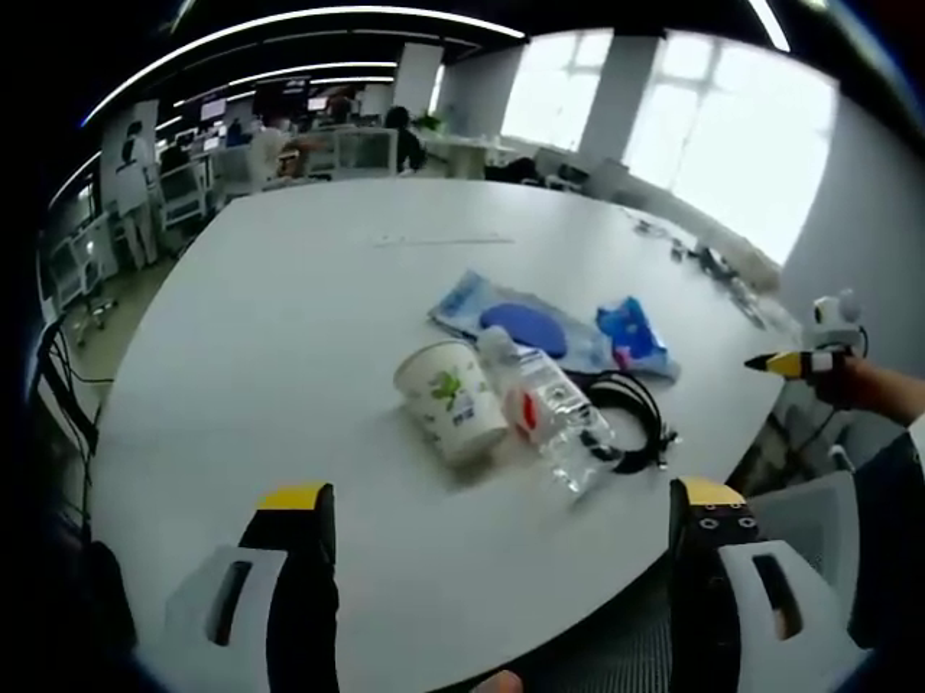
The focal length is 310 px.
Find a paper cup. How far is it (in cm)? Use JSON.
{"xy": [450, 400], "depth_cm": 21.4}
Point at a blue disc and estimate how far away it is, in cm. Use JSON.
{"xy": [518, 321], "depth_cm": 37.5}
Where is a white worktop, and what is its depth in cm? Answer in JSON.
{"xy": [289, 318], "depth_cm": 31.5}
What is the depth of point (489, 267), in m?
0.497
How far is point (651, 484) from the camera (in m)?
0.252
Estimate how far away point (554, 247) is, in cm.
63.9
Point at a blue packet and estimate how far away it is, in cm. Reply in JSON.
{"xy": [630, 337], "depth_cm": 40.2}
